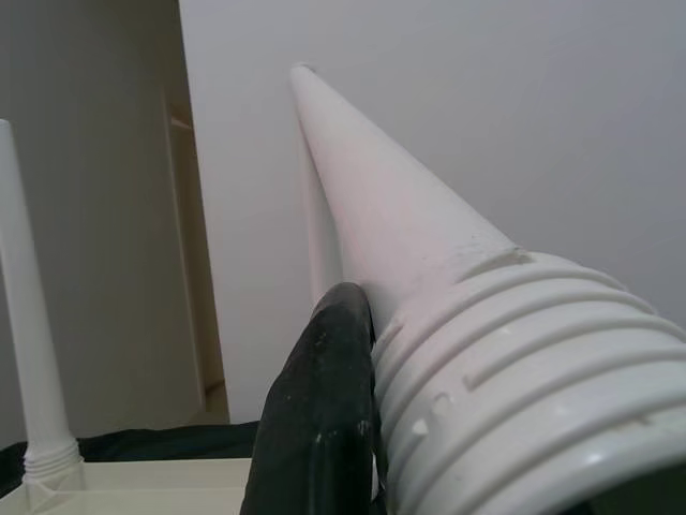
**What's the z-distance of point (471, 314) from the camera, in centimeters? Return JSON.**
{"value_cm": 6.7}

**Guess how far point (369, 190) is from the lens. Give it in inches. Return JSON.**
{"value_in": 4.1}

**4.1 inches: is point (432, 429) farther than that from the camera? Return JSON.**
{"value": false}

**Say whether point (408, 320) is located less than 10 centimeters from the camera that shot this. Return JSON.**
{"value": true}

